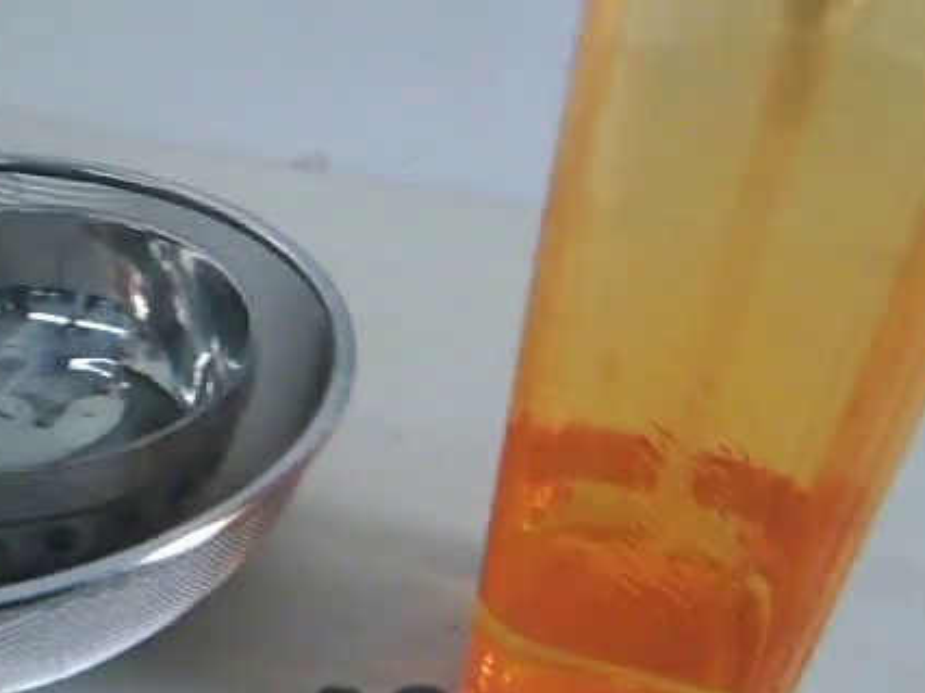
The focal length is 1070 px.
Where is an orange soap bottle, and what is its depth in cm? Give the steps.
Position in the image: (728, 435)
Opposite edges: (522, 349), (917, 426)
Span in pixels = √((917 − 522)² + (426 − 349)²) = 402 px
Physical span ≈ 6.9 cm
Depth = focal length × physical span ÷ span in pixels = 1070 × 6.9 ÷ 402 = 18.4 cm
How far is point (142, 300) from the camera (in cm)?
33.8
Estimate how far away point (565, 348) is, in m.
0.193
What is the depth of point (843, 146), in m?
0.161
